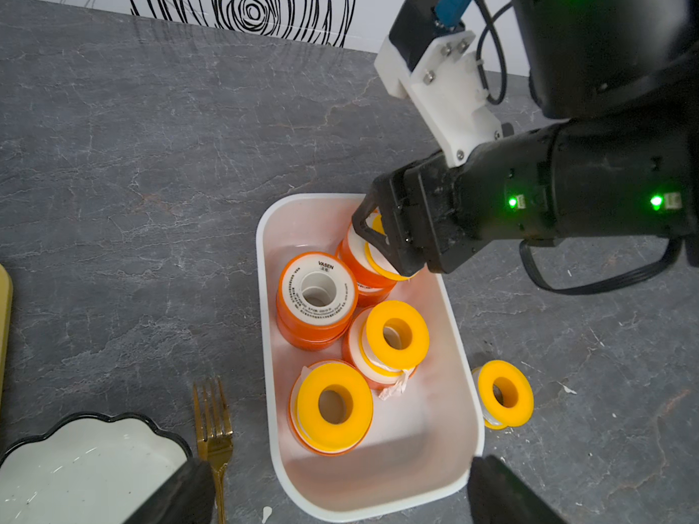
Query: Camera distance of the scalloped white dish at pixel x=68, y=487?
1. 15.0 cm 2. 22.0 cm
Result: 2
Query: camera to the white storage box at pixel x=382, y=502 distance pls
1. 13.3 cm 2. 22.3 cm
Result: 2
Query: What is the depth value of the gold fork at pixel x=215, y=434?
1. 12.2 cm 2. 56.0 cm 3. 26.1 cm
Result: 3
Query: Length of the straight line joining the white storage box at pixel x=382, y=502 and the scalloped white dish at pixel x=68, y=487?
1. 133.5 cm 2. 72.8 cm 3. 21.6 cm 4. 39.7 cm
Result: 3
